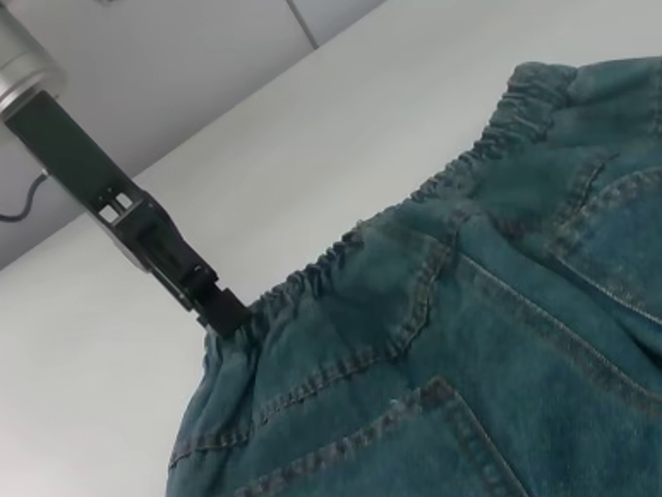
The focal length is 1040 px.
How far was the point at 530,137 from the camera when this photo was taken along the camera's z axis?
0.540 meters

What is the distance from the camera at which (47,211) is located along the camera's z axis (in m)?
0.858

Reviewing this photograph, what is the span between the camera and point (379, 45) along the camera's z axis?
0.813 metres

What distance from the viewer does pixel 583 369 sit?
37.8 centimetres

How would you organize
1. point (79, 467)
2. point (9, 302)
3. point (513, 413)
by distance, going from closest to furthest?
point (513, 413), point (79, 467), point (9, 302)

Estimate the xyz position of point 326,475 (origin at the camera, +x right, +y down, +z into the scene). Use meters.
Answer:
(-0.002, 0.092, 0.418)

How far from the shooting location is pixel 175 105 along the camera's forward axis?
0.867 meters

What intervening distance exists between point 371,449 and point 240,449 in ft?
0.234

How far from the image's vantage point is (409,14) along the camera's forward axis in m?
0.836

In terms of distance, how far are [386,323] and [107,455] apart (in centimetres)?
16.8

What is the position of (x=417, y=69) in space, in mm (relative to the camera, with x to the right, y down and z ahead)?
(61, -127, 733)

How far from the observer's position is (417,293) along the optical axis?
1.535ft

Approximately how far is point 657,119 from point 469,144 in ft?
0.437

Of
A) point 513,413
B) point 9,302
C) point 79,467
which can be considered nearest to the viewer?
point 513,413

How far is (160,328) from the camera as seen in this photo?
61.7cm

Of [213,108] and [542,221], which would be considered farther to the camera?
[213,108]

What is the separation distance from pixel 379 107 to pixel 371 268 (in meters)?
0.241

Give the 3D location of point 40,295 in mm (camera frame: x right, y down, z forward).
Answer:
(-210, 34, 758)

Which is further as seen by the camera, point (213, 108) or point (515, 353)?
point (213, 108)

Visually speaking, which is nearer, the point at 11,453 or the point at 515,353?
the point at 515,353

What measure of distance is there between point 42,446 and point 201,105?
1.246 ft

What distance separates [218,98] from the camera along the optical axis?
0.879 m

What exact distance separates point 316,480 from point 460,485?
0.226ft
